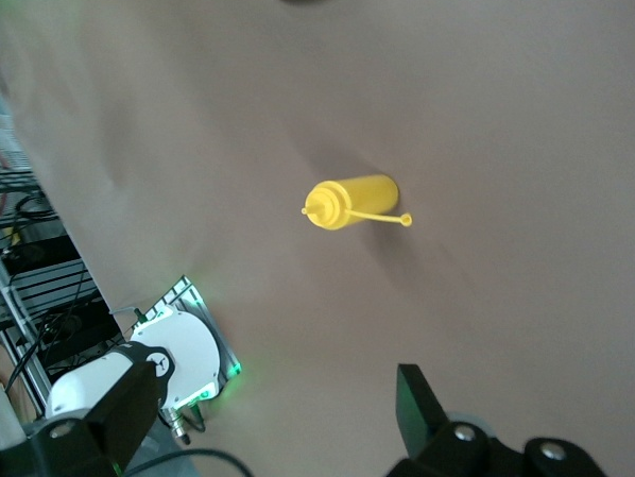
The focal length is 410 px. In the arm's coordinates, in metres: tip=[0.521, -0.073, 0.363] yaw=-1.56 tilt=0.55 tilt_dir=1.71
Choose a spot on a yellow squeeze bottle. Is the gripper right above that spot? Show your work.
Yellow squeeze bottle: pixel (337, 205)
Going straight down, the gripper lands at: (460, 224)
Offset right in the image: about -0.084 m
Offset up in the image: about 0.035 m
Image right, in the arm's axes = (cos(yaw), sin(yaw)) = (cos(-1.56), sin(-1.56)) = (0.011, -1.000)
Image up, in the arm's axes = (-sin(yaw), cos(yaw)) = (1.000, 0.011)
Move = offset right * image right + offset up * image up = -0.084 * (0.011, -1.000) + 0.035 * (1.000, 0.011) = (0.034, 0.084) m
New position = tip + move = (0.521, -0.073) + (0.034, 0.084) = (0.555, 0.011) m
Length of the move = sqrt(0.034^2 + 0.084^2) = 0.091 m
Lined up (within 0.02 m)? 0.091 >= 0.02, so no
